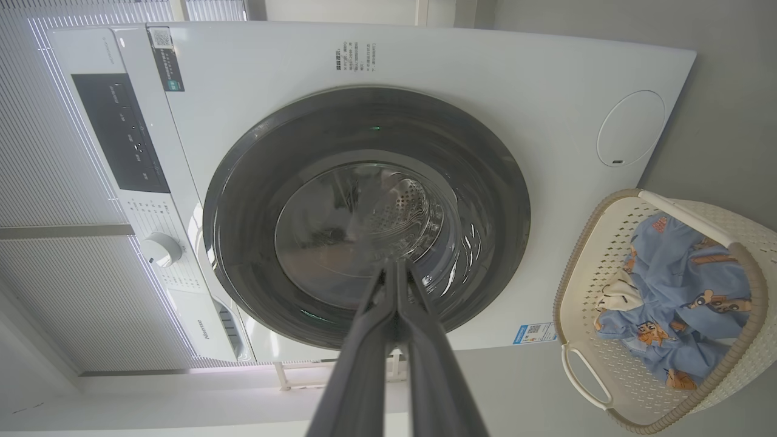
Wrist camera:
The segment joining the cream basket @ (583, 292) and the dial @ (160, 249) has a length of 69.2 cm.
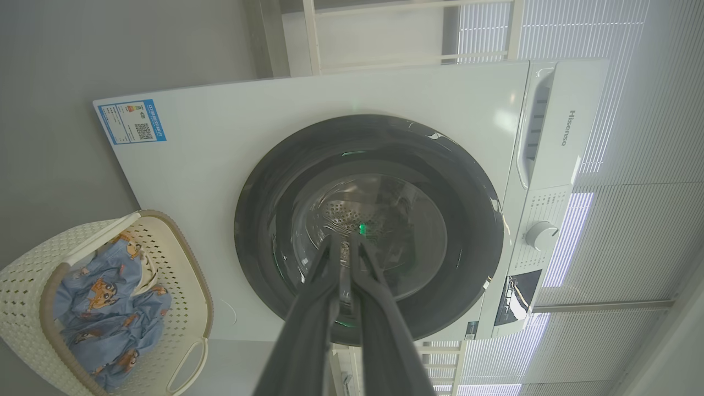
The segment joining the blue printed clothes @ (110, 313) and the dial @ (541, 235) has a length of 73.8 cm.
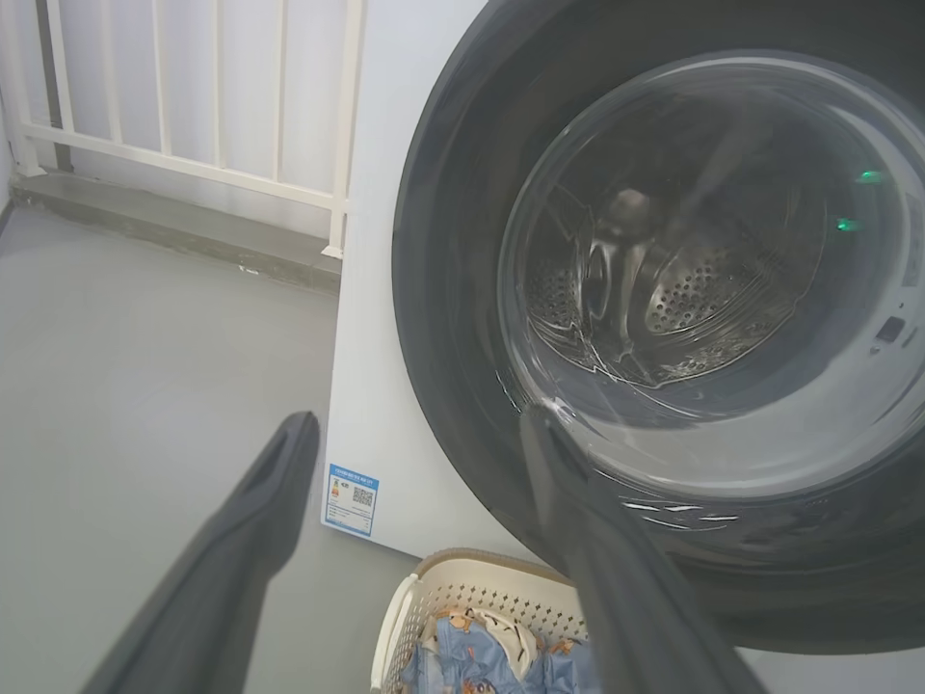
The segment joining the steel drum @ (683, 288) and the blue sticker @ (349, 499) has a length of 45.9 cm.
